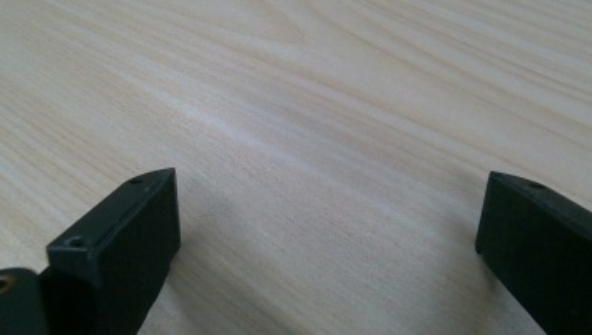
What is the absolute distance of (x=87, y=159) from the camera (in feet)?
0.377

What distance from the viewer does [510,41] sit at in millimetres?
140

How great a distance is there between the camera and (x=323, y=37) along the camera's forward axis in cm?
14.0

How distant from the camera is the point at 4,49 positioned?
136 mm

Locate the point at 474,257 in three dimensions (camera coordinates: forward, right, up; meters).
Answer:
(0.102, 0.050, -0.025)

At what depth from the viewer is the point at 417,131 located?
121mm

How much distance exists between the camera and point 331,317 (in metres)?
0.095

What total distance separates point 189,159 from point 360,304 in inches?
2.61

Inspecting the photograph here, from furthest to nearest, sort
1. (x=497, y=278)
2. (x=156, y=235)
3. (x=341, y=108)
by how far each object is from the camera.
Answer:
1. (x=341, y=108)
2. (x=497, y=278)
3. (x=156, y=235)

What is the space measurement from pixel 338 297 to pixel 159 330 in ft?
0.153

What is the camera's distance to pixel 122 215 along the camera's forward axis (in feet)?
0.200

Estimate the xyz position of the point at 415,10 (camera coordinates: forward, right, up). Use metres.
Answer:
(0.148, 0.049, 0.064)

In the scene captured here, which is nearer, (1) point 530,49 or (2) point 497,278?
(2) point 497,278

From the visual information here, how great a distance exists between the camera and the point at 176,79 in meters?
0.130

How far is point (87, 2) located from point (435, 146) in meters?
0.149

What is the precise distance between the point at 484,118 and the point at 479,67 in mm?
23

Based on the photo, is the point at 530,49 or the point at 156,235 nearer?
the point at 156,235

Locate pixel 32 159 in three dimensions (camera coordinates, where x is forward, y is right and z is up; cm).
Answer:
(11.5, -8.4, 0.2)

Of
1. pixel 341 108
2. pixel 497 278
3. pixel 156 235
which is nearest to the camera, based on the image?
pixel 156 235

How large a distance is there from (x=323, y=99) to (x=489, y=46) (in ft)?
0.229

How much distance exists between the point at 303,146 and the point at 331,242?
3.2 centimetres

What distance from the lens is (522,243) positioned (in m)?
0.075

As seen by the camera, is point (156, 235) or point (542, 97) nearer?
point (156, 235)
